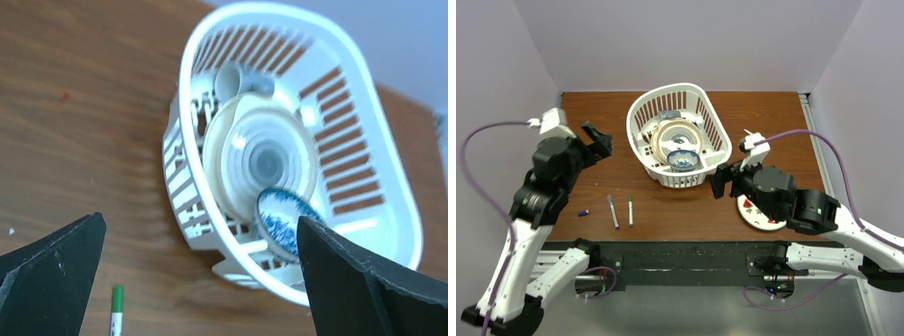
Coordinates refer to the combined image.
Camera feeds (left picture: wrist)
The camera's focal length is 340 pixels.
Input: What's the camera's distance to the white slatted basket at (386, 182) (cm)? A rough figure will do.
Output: 50 cm
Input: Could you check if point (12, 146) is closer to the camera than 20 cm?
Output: No
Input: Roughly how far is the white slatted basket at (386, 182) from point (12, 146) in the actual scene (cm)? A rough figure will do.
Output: 51 cm
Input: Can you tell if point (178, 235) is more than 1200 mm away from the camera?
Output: No
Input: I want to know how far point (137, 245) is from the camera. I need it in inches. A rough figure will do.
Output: 18 in
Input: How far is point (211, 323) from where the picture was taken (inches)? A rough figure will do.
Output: 18 in
